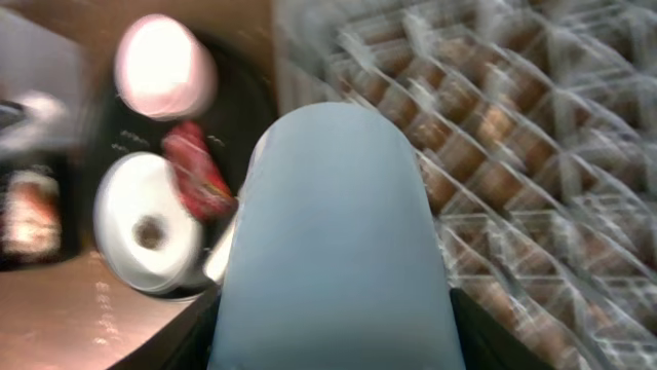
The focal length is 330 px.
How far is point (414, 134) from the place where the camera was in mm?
331

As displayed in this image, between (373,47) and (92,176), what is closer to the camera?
(373,47)

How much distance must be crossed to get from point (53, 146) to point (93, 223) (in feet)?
0.55

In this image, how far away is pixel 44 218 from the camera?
0.56 meters

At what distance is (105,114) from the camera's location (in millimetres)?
516

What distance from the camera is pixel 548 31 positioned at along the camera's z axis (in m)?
0.28

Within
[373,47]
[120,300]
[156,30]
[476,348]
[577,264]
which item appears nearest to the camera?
[476,348]

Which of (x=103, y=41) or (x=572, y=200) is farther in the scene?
(x=103, y=41)

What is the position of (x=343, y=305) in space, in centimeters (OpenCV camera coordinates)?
(0.4, 2.5, 6.9)

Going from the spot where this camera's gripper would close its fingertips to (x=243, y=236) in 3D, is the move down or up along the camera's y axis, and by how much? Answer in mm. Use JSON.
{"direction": "up", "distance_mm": 20}

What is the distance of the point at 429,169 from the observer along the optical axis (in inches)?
12.80

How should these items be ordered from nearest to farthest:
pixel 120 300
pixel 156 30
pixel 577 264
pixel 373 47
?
pixel 577 264 < pixel 373 47 < pixel 156 30 < pixel 120 300

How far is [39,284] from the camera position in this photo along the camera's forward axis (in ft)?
1.94

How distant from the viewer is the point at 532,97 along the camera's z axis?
291 mm

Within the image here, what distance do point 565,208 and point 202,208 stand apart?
37.3cm

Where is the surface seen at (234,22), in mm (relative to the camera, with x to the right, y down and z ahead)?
(-117, -209, 427)

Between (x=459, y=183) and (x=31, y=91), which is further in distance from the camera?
(x=31, y=91)

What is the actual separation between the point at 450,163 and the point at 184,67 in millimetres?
367

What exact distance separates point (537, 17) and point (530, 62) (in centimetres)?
3.7

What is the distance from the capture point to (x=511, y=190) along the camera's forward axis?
296 mm

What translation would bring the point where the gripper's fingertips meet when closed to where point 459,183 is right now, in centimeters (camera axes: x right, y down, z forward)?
(12.6, -3.6, 21.9)

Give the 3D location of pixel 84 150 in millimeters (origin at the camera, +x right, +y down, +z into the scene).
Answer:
(-391, -55, 536)

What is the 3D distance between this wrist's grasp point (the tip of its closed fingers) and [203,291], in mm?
385

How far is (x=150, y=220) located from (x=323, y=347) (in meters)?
0.48

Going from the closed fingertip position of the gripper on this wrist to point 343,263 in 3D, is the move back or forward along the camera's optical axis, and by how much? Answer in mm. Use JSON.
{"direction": "back", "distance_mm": 20}

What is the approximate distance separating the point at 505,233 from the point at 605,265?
7.5 centimetres

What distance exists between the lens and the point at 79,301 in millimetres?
547
